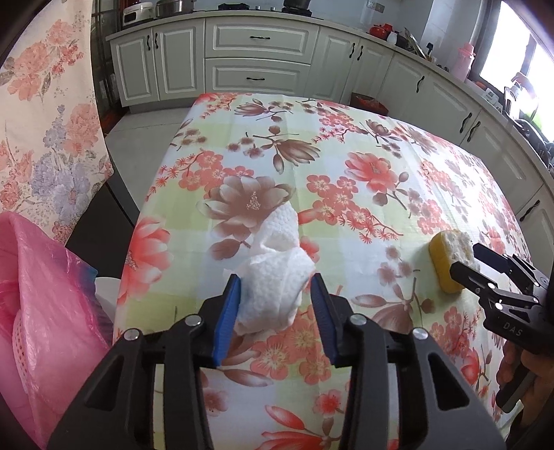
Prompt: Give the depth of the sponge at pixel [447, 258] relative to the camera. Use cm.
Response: 15.8cm or so.

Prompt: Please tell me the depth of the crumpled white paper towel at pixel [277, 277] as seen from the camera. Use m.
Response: That's 0.111m.

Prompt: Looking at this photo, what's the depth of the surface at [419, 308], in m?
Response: I'd say 0.154m.

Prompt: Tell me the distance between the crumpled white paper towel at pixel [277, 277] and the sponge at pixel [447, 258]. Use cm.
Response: Estimated: 17.4cm.

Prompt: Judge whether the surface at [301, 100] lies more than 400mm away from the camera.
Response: No

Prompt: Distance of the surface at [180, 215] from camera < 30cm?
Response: Yes

